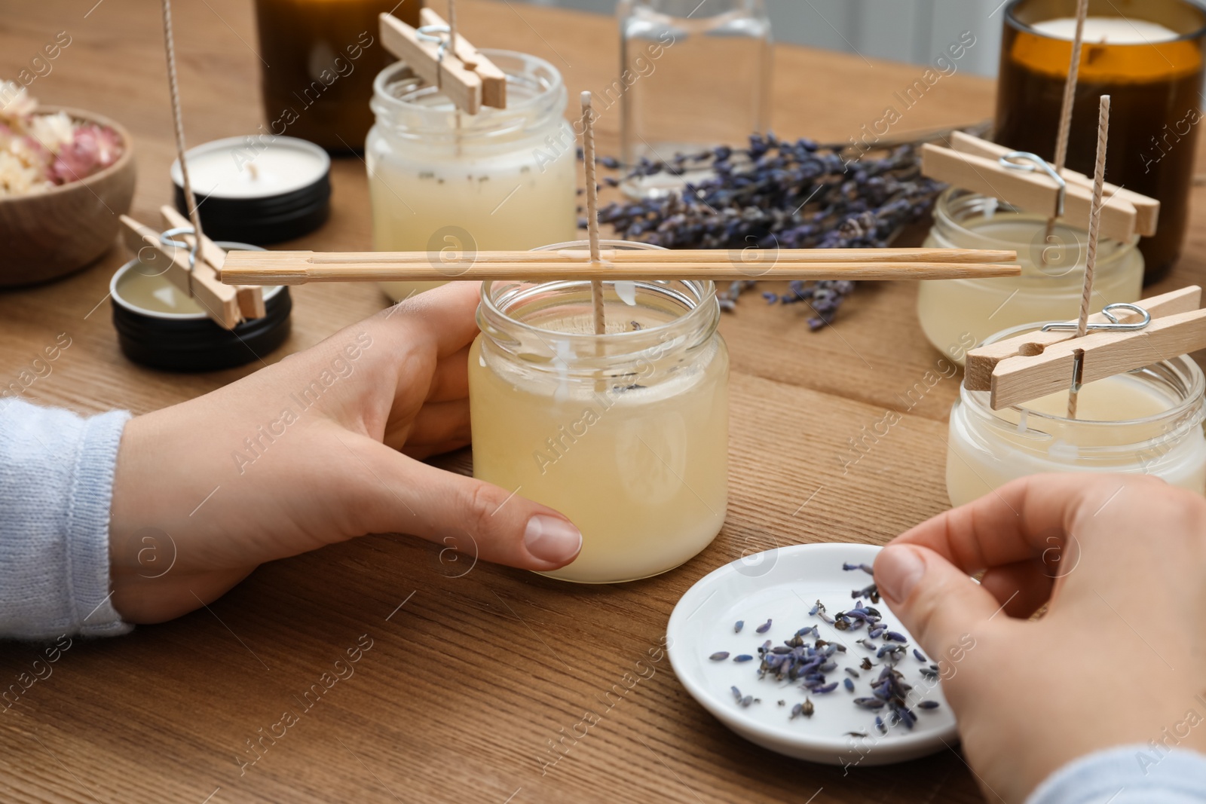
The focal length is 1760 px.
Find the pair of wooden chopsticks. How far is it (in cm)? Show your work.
Location: (625, 267)
Opposite edges: (221, 273), (1017, 267)
Apparent size = sqrt((1017 - 221)**2 + (273 - 267)**2) = 796 px
True size ~ 20.2 cm
Distance = focal length * true size / apparent size = 1760 * 20.2 / 796 = 44.7 cm
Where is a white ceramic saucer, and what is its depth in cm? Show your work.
Location: (788, 614)
Opposite edges: (691, 587), (944, 749)
Apparent size = sqrt((944 - 691)**2 + (749 - 587)**2) = 300 px
True size ~ 7.3 cm
Distance = focal length * true size / apparent size = 1760 * 7.3 / 300 = 42.8 cm
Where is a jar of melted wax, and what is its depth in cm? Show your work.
Location: (607, 415)
Opposite edges: (552, 246), (677, 564)
Apparent size = sqrt((677 - 552)**2 + (564 - 246)**2) = 342 px
True size ~ 8.7 cm
Distance = focal length * true size / apparent size = 1760 * 8.7 / 342 = 44.8 cm
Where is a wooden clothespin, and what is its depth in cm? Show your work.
Location: (1035, 187)
Opposite edges: (922, 151), (1153, 223)
Apparent size = sqrt((1153 - 922)**2 + (223 - 151)**2) = 242 px
True size ~ 7.3 cm
Distance = focal length * true size / apparent size = 1760 * 7.3 / 242 = 53.1 cm
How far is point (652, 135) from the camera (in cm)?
68.9
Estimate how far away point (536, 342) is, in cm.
44.2
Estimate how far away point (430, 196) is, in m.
0.563
